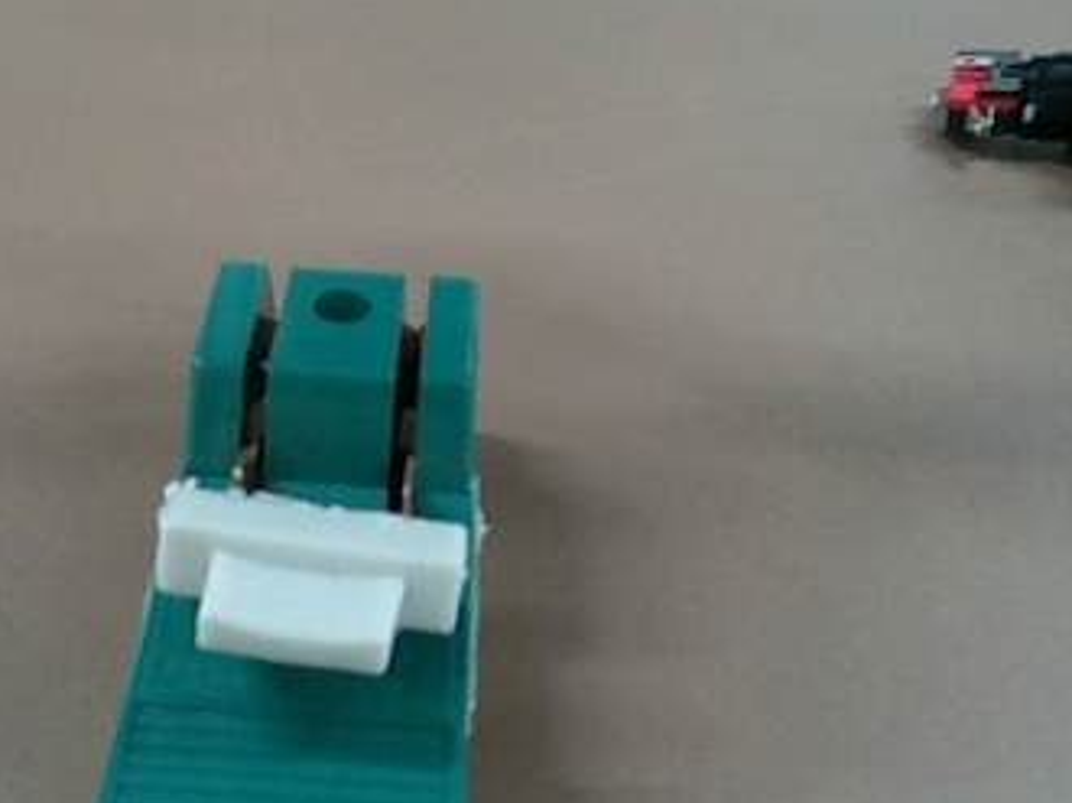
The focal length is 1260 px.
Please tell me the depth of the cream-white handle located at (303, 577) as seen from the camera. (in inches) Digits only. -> 6.0
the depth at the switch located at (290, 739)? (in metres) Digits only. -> 0.152
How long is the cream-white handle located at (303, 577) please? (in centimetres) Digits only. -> 3.8
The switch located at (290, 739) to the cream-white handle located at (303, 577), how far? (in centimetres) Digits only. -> 2.0
